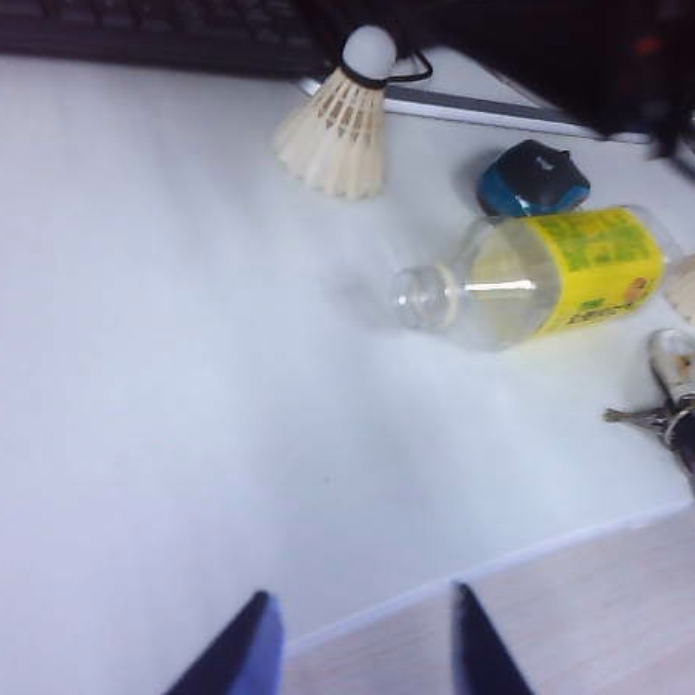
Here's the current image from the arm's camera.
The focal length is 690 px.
To spot the bottle located at 525,276 near the end of an edge-to-edge sweep of the photo, should the sweep begin at the right or left edge?
Answer: left
Someone sees this photo reflected in a mirror. Which half, left or right, should they look at to find the bottle located at 525,276?
Answer: left
